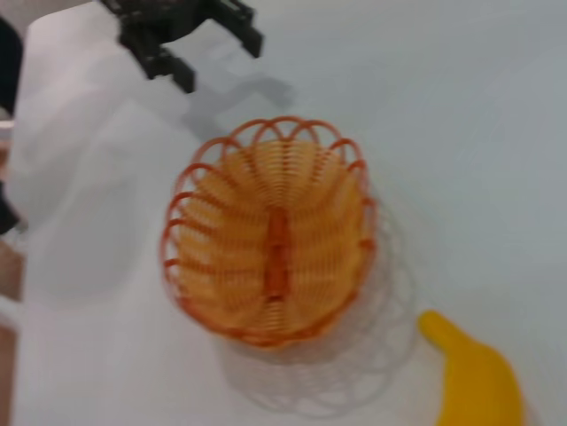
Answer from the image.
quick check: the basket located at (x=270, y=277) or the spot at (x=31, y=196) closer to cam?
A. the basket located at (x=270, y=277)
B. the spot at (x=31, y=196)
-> A.
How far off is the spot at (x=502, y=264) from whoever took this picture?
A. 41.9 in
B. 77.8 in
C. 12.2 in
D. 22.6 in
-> C.
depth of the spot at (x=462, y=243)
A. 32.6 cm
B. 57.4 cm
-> A.
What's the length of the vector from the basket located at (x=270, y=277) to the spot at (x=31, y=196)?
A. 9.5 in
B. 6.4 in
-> A.
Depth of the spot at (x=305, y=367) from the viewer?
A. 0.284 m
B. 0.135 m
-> A.
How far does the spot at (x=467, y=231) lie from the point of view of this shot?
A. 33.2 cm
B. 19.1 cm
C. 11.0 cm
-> A.
